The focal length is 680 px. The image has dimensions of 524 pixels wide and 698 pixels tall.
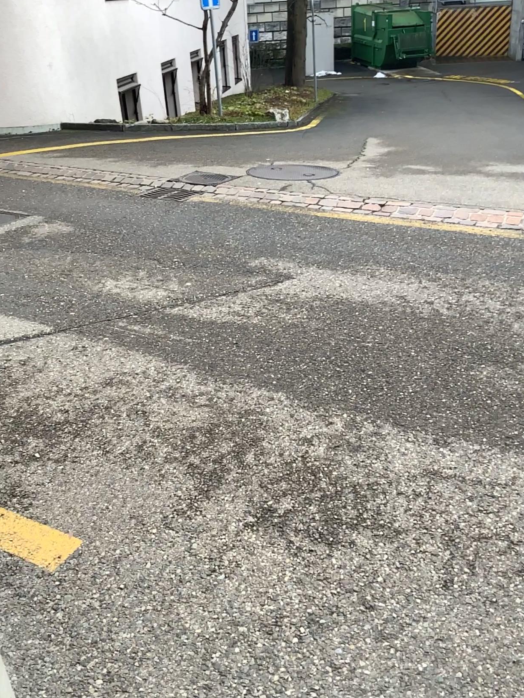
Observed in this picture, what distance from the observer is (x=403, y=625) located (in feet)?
6.37

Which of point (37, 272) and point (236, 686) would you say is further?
point (37, 272)

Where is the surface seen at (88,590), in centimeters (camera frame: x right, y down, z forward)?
(-53, 73, 207)

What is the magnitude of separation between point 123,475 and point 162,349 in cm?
104

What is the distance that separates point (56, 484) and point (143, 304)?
1.69 metres

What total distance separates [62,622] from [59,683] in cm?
20

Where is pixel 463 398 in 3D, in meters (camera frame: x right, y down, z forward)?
(0.90, 0.22, 3.04)

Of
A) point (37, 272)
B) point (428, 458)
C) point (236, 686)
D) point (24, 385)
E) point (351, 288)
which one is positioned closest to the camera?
point (236, 686)

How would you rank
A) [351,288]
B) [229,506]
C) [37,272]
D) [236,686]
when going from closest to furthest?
[236,686] → [229,506] → [351,288] → [37,272]

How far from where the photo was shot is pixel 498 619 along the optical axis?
1954 millimetres

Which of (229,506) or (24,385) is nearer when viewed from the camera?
(229,506)

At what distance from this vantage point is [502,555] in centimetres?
218

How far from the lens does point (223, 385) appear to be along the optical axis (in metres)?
3.17

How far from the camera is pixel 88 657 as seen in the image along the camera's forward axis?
1845 mm

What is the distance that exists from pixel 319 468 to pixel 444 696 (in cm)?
99

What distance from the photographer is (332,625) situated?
6.38ft

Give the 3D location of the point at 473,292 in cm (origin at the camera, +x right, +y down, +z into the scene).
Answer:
(128, -34, 413)

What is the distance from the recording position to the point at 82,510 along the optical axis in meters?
2.40

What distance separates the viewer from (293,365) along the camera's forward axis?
3.34 m

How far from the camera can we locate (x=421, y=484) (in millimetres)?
2501

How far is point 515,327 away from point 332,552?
79.4 inches

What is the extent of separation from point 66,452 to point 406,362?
1.65 meters
